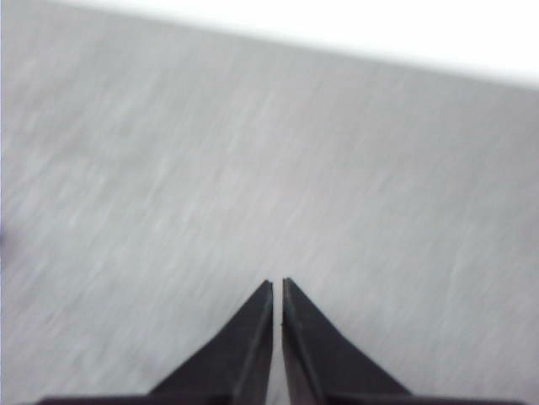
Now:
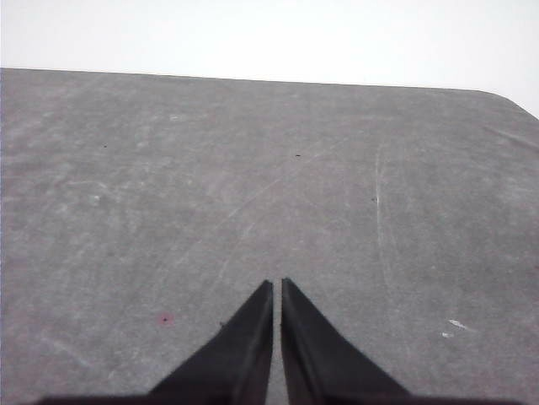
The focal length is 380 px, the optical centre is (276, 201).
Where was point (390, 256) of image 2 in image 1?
[450, 349]
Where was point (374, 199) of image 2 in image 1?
[452, 266]
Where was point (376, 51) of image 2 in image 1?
[509, 41]
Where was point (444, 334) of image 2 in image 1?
out of view
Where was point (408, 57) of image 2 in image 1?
out of view
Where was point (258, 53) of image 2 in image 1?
[368, 25]
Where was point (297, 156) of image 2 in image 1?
[383, 187]
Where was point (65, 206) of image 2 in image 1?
[160, 221]
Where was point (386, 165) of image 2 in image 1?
[478, 217]
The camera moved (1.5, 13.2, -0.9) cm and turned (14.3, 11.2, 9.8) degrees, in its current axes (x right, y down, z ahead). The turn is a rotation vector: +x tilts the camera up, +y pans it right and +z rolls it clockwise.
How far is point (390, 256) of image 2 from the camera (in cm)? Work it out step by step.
In image 1: (450, 349)
Lens distortion: small
Without the rotation = (450, 349) rotated by (-14.3, -11.2, -9.8) degrees = (414, 426)
Shift in y = 426 - 256 = 170 px
Pixels from centre = 426 - 201 = 225 px
Depth = (focal length * move down - pixels from centre * move ahead) / shift = (380 * 13.2 - 225 * (-0.9)) / 170 = (5016 - (-202.5)) / 170 = 5218.5 / 170 = 30.7 cm
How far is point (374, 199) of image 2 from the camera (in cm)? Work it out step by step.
In image 1: (452, 266)
Lens distortion: small
Without the rotation = (452, 266) rotated by (-14.3, -11.2, -9.8) degrees = (393, 336)
Shift in y = 336 - 199 = 137 px
Pixels from centre = 336 - 201 = 135 px
Depth = (focal length * move down - pixels from centre * move ahead) / shift = (380 * 13.2 - 135 * (-0.9)) / 137 = (5016 - (-121.5)) / 137 = 5137.5 / 137 = 37.5 cm
